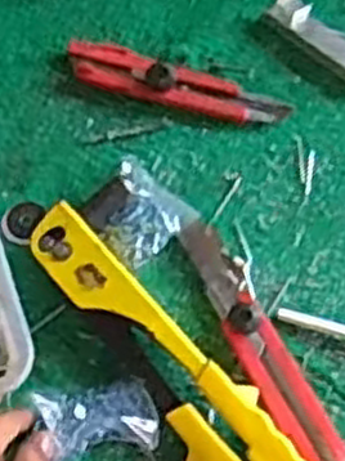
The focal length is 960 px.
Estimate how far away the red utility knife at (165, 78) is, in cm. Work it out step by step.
Edge pixels: (65, 54), (279, 121)
True span across the line of sight ≈ 15.6 cm
Span in the image = √((279 − 65)² + (121 − 54)²) = 224 px
Depth = focal length × true span ÷ span in the image = 960 × 15.6 ÷ 224 = 66.9 cm
